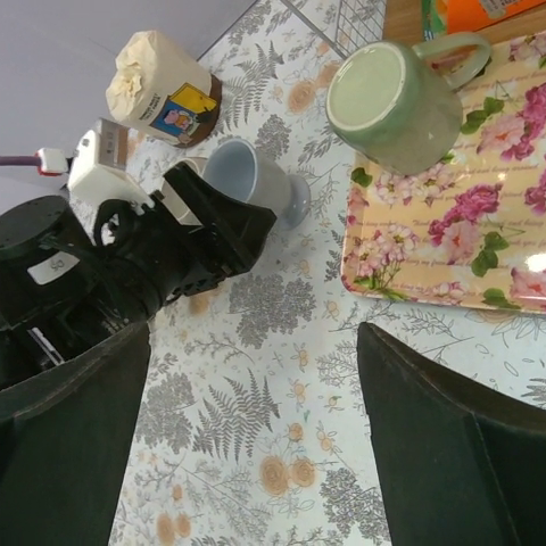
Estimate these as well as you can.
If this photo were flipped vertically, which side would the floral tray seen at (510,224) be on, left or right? right
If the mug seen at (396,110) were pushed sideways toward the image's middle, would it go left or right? left
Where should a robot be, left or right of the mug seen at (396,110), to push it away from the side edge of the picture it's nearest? right
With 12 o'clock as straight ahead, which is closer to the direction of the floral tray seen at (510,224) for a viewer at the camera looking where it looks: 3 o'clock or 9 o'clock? 3 o'clock
